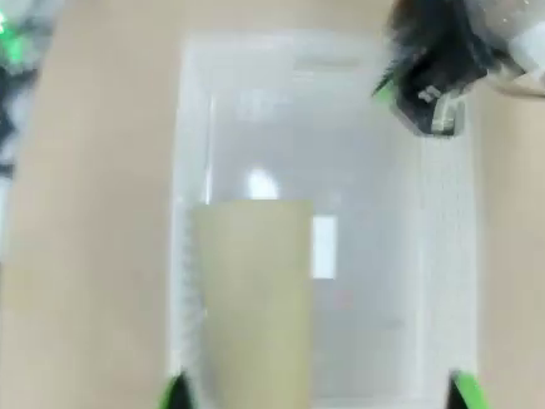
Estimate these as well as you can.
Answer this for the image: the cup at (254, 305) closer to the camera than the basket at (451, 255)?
Yes.
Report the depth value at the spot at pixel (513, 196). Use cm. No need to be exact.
It's 39 cm away.
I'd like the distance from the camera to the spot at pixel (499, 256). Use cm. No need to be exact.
Around 38 cm.
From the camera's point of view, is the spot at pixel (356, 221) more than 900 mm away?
No.
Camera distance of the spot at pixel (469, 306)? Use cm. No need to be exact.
Maybe 37 cm.
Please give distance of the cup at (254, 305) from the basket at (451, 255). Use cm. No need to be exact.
Roughly 20 cm.
